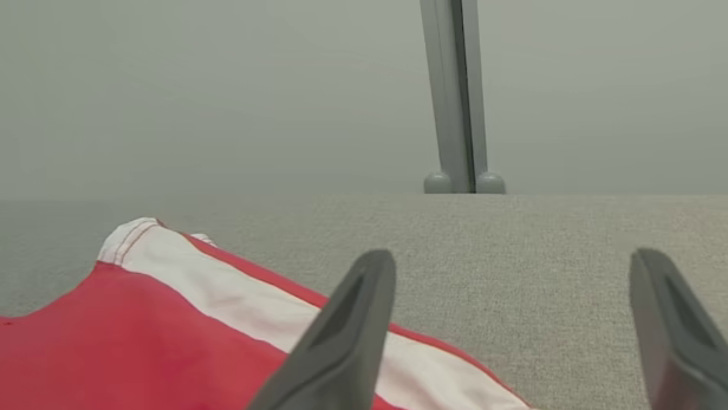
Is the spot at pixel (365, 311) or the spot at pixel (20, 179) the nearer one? the spot at pixel (365, 311)
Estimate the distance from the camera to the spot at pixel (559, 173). roughly 74.2 cm
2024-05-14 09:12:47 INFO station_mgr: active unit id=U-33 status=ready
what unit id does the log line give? The unit id in the log is U-33.
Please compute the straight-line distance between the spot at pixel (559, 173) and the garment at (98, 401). roughly 60.6 cm
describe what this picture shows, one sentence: Two grey gripper fingers are open over a grey textured surface, with a red and white piece of cloth at the lower left and pale grey panels with metal-looking uprights behind.
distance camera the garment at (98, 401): roughly 27.6 cm
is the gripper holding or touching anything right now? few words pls Nothing visible between the fingers
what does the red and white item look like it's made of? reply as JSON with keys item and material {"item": "red and white item", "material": "fabric"}
